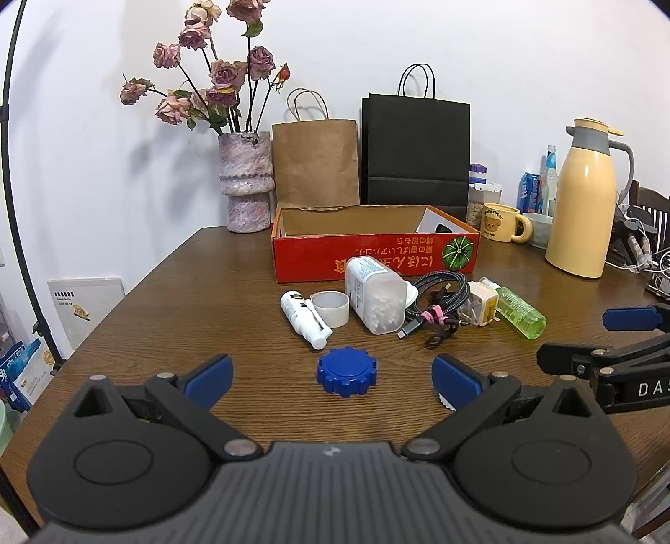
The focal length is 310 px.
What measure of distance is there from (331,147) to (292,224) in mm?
218

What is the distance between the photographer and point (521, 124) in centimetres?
73.3

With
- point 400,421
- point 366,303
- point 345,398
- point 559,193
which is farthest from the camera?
point 559,193

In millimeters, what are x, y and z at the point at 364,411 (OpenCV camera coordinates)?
(26, 107, 238)

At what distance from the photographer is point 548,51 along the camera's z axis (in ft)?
2.034

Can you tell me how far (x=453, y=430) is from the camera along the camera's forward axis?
63mm

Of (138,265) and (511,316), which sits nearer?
(511,316)

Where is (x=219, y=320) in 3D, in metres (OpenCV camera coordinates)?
(-0.141, 0.051, 0.367)

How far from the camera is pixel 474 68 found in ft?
2.185

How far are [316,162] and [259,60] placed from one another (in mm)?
285

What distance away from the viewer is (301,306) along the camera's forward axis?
339mm

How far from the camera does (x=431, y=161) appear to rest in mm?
673

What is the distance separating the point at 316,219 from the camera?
2.143 feet

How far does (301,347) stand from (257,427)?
0.112m

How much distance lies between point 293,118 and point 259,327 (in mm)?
595

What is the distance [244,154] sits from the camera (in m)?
0.636

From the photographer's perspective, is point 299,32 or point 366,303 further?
point 299,32
